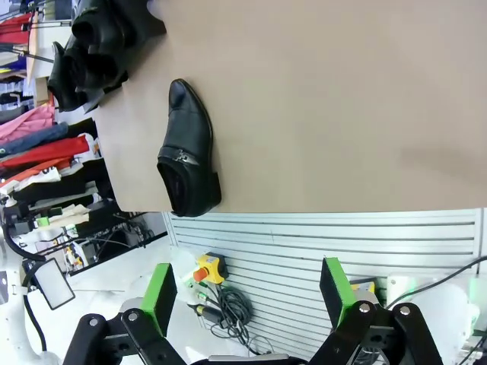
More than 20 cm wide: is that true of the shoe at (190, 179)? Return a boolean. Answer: false
